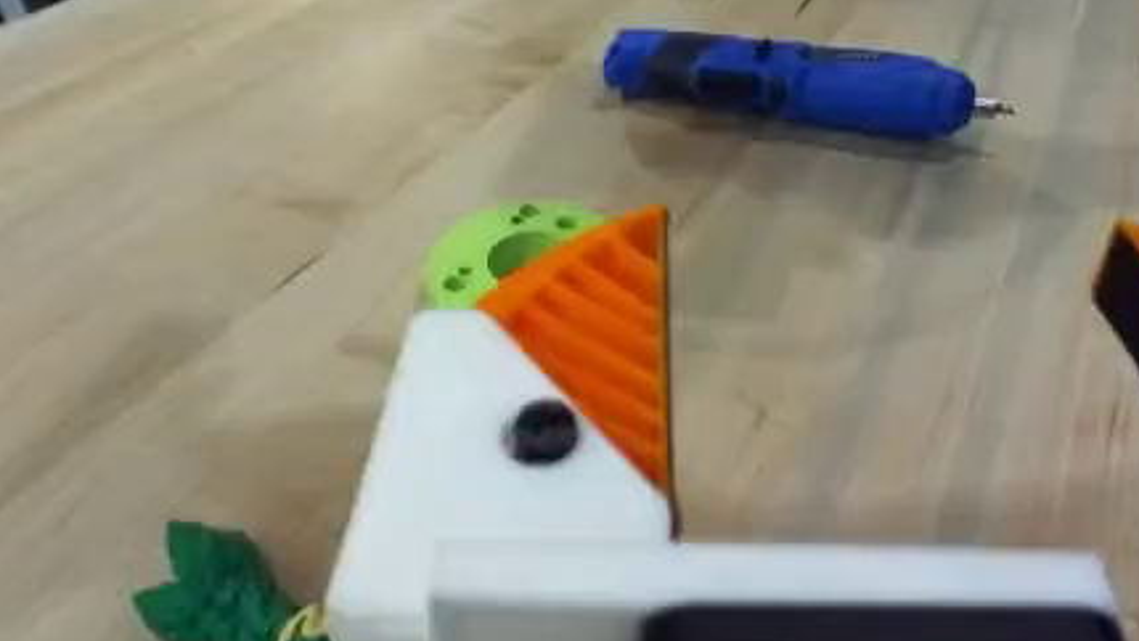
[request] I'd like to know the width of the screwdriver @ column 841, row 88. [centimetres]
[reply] Something like 4.2 centimetres.
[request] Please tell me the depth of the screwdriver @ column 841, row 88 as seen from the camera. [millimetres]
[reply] The depth is 518 millimetres.
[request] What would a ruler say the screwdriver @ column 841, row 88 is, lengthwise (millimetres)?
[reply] Maybe 236 millimetres.
